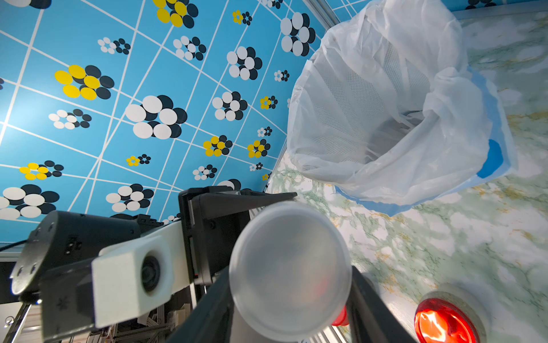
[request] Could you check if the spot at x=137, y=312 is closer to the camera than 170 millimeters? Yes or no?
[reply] Yes.
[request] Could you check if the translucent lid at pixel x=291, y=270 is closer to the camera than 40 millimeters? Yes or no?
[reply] No.
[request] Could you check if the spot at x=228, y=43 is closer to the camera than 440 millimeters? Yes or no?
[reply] No.
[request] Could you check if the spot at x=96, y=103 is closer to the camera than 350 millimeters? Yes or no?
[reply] No.
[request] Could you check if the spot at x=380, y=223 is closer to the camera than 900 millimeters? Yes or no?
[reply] Yes.
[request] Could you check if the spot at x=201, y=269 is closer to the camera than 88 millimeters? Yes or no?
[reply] No.
